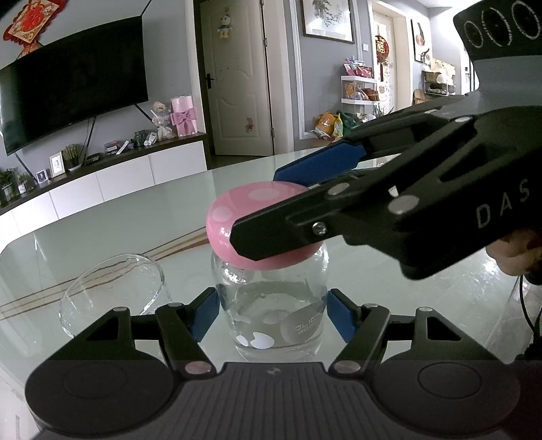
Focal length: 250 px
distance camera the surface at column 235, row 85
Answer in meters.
2.04 m
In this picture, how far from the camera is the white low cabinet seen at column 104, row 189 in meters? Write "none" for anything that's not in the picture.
1.35 m
